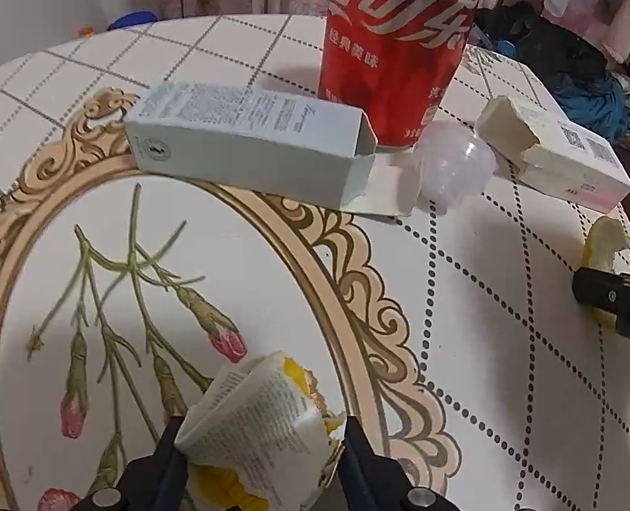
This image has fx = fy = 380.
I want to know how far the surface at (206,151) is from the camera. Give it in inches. 5.9 inches
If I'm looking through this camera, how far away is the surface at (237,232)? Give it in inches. 6.0 inches
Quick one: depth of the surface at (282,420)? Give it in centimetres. 9.8 centimetres
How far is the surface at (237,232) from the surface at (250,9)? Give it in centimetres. 100.4 centimetres
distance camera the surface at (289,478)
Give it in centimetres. 9.2 centimetres
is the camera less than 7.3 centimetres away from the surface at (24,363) no
